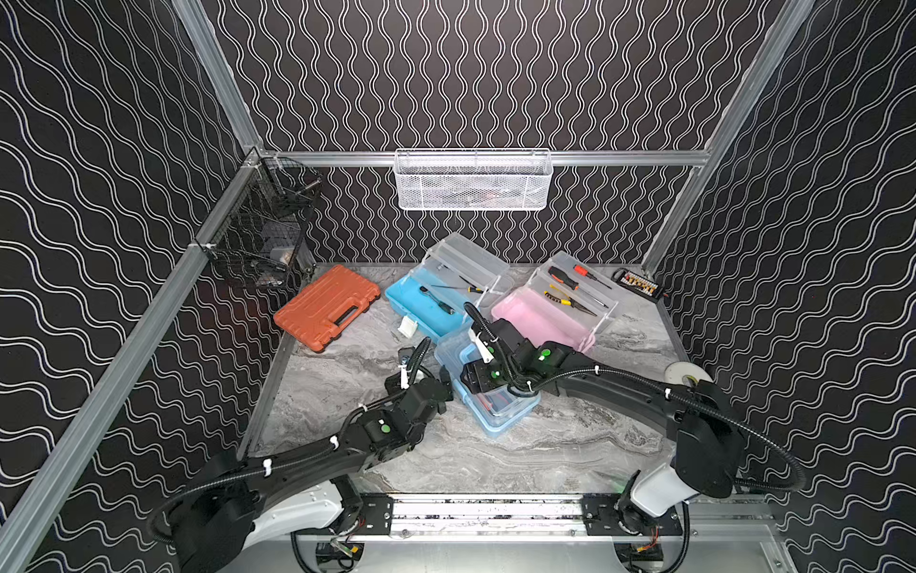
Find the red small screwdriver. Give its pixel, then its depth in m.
(582, 270), 1.047 m
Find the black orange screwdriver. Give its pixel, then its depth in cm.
(561, 276), 102.3 cm
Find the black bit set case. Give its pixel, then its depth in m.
(643, 285), 1.148 m
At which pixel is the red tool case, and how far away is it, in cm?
(314, 317), 102.7 cm
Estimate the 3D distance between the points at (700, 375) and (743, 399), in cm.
12.8
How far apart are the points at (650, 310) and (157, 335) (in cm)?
121.8
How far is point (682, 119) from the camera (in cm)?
88.9
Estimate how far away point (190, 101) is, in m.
0.715
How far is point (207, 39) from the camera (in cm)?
73.3
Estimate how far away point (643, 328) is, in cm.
106.6
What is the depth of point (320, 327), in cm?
100.5
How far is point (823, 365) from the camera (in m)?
0.639
